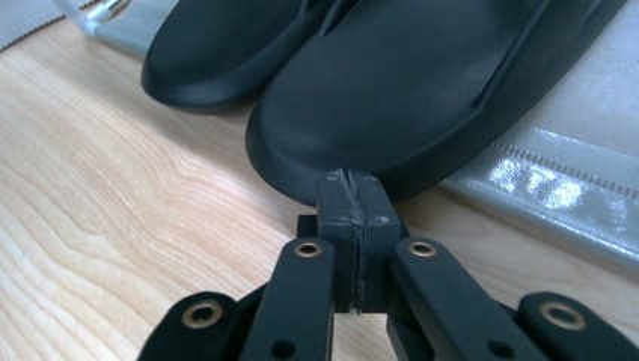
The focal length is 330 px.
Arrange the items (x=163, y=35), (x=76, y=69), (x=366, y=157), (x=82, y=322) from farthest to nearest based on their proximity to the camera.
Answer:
(x=76, y=69), (x=163, y=35), (x=82, y=322), (x=366, y=157)

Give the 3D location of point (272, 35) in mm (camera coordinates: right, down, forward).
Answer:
(-23, -70, 158)

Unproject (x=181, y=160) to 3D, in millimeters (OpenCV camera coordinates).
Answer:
(-75, -11, 179)

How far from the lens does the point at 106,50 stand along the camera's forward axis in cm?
24.9

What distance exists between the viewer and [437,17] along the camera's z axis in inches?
5.49

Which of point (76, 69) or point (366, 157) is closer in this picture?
point (366, 157)

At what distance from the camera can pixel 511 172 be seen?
0.133 meters

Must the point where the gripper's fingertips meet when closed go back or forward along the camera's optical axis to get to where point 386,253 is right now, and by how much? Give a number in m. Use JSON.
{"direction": "back", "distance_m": 0.035}

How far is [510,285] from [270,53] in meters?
0.139

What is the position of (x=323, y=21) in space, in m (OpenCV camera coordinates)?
(0.002, -0.075, 0.155)

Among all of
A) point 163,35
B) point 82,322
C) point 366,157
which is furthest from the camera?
point 163,35

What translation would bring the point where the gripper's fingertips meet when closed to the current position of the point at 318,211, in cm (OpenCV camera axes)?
(-0.9, 0.1, -3.1)

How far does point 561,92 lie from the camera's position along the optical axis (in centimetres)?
14.8

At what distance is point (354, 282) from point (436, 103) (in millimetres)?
73

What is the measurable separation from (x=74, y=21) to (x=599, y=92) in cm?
33.9

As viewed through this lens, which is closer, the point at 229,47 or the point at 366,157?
the point at 366,157

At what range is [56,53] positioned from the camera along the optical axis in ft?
0.856

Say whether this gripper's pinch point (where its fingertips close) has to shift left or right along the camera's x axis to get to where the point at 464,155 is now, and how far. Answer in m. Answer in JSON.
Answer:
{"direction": "right", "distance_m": 0.045}

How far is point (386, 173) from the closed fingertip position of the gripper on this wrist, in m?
0.017

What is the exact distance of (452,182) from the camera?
0.446 feet

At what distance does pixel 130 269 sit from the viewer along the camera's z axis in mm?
152

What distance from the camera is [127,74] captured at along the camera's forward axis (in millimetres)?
229

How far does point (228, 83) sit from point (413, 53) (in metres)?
0.082

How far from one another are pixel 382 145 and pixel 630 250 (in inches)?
3.62

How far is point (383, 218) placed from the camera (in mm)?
77

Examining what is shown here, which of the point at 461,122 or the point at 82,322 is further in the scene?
the point at 82,322

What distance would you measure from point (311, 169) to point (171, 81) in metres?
0.091
